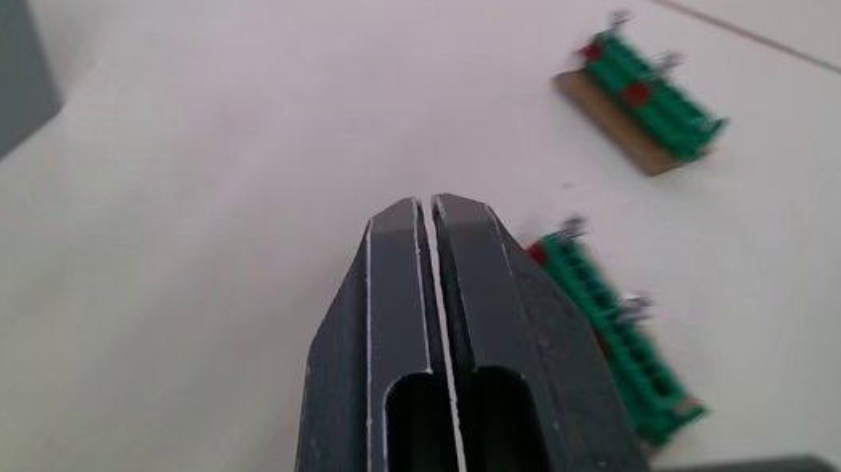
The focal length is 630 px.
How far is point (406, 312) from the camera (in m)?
0.07
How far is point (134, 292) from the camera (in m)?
0.13
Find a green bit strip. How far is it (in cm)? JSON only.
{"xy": [618, 333], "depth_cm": 12.4}
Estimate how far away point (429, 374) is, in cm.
6.5
